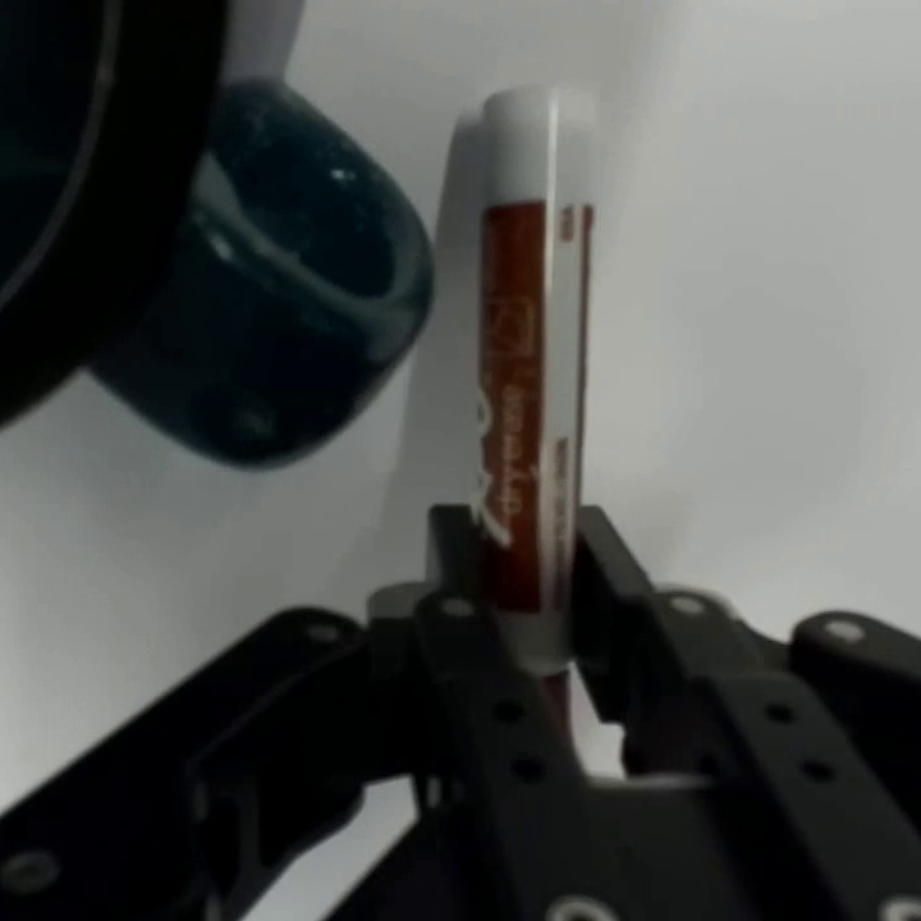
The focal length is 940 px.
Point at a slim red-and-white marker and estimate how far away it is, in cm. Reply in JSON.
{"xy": [535, 117], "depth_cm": 13.8}
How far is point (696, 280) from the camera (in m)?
0.164
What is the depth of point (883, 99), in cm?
14.7
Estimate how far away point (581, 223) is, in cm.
14.3
